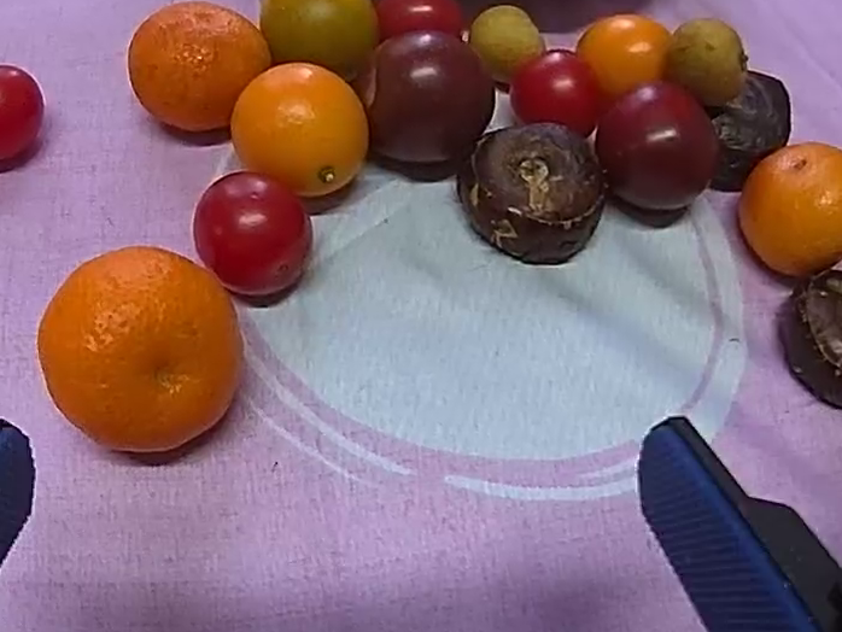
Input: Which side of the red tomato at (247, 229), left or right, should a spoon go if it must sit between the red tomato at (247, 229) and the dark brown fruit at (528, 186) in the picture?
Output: Right.
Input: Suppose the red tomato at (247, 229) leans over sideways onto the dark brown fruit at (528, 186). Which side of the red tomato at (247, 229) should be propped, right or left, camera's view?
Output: Right.
